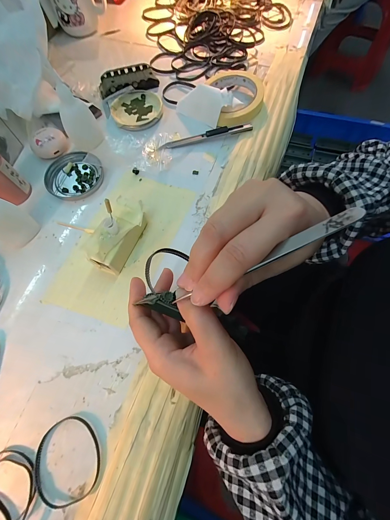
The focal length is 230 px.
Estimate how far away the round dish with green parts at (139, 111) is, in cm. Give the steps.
Edge pixels: (110, 111), (162, 111)
Actual span across the line of sight ≈ 8.3 cm
Apparent span = 162 − 110 = 52 px
Distance = focal length × actual span / apparent span = 230 × 8.3 / 52 = 36.7 cm
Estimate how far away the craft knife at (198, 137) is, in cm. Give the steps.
Edge pixels: (157, 149), (252, 126)
Actual span across the line of sight ≈ 14.4 cm
Apparent span = √((252 − 157)² + (149 − 126)²) = 98 px
Distance = focal length × actual span / apparent span = 230 × 14.4 / 98 = 33.8 cm
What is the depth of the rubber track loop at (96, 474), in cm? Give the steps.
Edge pixels: (67, 416), (67, 506)
Actual span across the line of sight ≈ 8.1 cm
Apparent span = 506 − 416 = 90 px
Distance = focal length × actual span / apparent span = 230 × 8.1 / 90 = 20.7 cm
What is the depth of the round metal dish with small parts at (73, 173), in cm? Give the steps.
Edge pixels: (44, 176), (103, 176)
Actual span across the line of sight ≈ 8.4 cm
Apparent span = 103 − 44 = 59 px
Distance = focal length × actual span / apparent span = 230 × 8.4 / 59 = 32.7 cm
